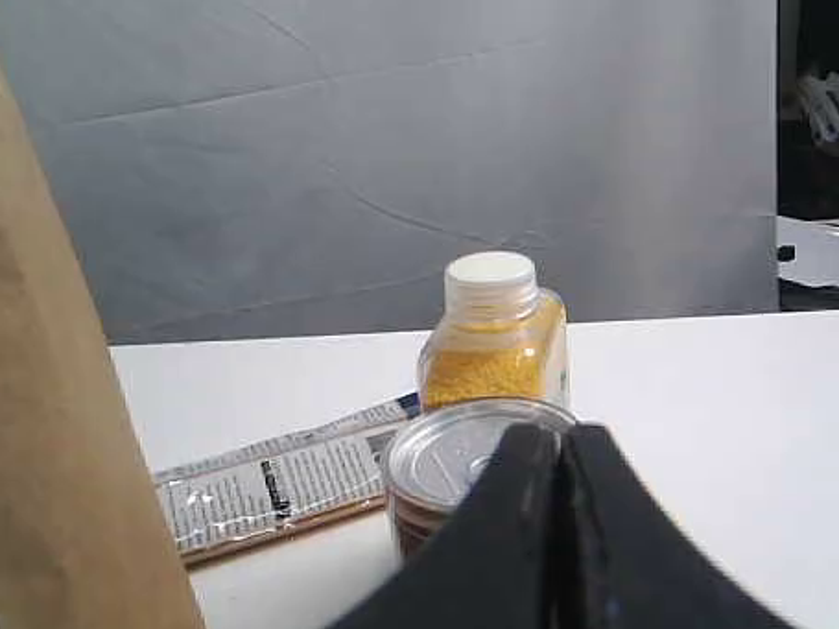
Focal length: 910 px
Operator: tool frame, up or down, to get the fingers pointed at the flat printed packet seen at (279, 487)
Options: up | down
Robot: down
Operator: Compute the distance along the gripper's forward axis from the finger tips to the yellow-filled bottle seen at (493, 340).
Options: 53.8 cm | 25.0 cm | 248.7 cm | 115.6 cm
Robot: 25.0 cm
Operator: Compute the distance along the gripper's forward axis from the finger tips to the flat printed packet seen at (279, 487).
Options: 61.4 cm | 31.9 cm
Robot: 31.9 cm
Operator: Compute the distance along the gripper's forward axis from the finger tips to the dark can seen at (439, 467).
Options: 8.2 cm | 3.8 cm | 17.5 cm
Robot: 17.5 cm
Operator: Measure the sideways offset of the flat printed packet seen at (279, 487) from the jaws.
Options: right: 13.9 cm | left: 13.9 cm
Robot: left: 13.9 cm
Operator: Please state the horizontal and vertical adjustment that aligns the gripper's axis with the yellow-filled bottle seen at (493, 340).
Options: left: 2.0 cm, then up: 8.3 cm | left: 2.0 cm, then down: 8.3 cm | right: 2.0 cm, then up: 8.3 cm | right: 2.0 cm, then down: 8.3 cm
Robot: left: 2.0 cm, then down: 8.3 cm
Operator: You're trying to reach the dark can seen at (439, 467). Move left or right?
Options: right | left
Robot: left
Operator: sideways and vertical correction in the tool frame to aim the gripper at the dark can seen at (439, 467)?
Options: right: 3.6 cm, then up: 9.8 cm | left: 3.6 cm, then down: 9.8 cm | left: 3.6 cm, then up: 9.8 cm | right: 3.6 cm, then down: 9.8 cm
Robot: left: 3.6 cm, then down: 9.8 cm
